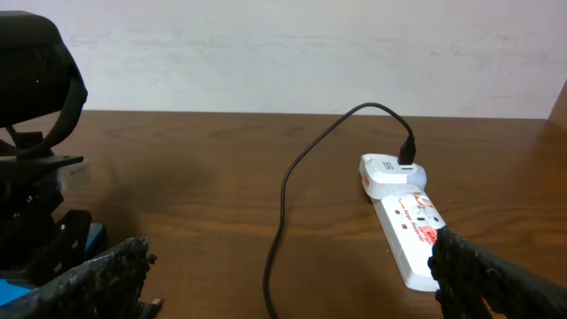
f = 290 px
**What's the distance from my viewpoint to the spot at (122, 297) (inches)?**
3.2 inches

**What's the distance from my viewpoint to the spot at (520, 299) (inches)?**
2.4 inches

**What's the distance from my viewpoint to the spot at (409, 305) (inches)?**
9.9 inches

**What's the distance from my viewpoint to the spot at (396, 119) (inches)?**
23.4 inches

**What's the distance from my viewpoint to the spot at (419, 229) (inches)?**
11.4 inches

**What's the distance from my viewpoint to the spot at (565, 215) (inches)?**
13.9 inches

